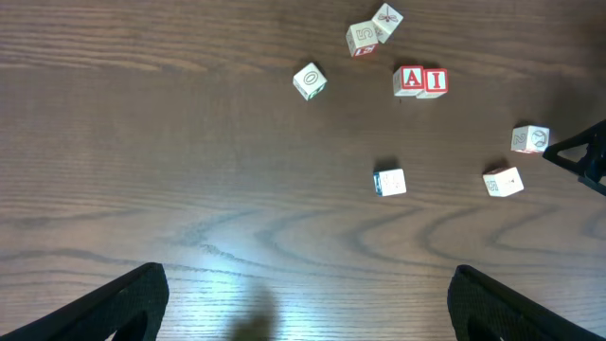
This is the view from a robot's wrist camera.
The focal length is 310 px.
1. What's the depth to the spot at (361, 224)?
Approximately 40.6 cm.
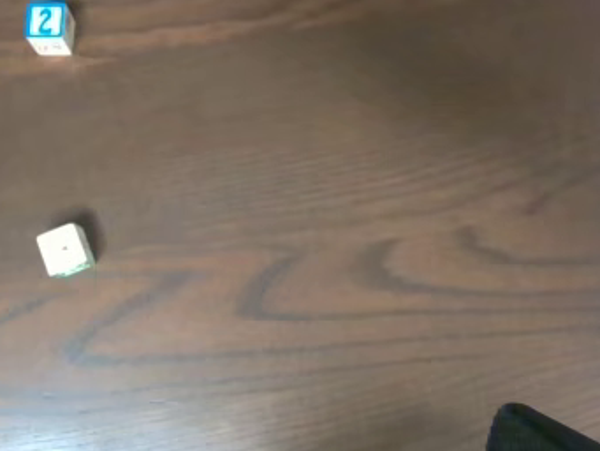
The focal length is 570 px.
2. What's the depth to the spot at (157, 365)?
Approximately 41.6 cm.
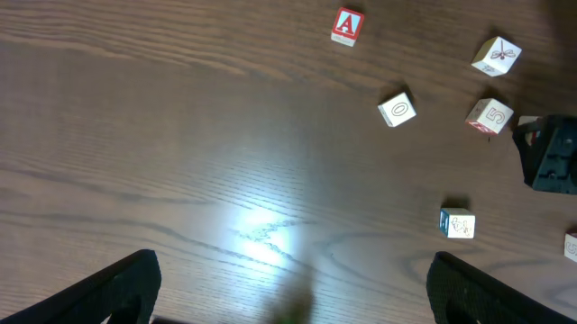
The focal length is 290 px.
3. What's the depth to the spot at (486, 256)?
Approximately 38.7 cm.
